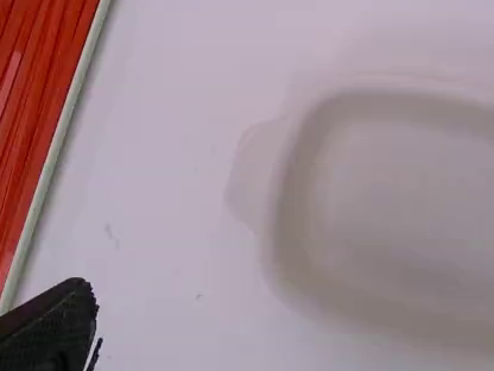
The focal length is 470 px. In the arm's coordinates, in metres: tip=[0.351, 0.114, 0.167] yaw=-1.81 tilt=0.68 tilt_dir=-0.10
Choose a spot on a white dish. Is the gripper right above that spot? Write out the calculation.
White dish: at (444, 208)
Going straight down, the gripper lands at: (355, 255)
Gap right in the picture ≈ 0.056 m
Gap up in the picture ≈ 0.028 m
Picture right, in the arm's axes = (cos(yaw), sin(yaw)) = (cos(-1.81), sin(-1.81)) = (-0.237, -0.972)
Picture up, in the arm's axes = (-sin(yaw), cos(yaw)) = (0.972, -0.237)
Move = gap right × picture right + gap up × picture up = 0.056 × (-0.237, -0.972) + 0.028 × (0.972, -0.237) = (0.014, -0.061) m
Target = tip + move = (0.351, 0.114) + (0.014, -0.061) = (0.365, 0.053) m
Length of the move = √(0.014² + (-0.061)²) = 0.063 m
Lined up (within 0.02 m)? 0.063 ≥ 0.02, so no
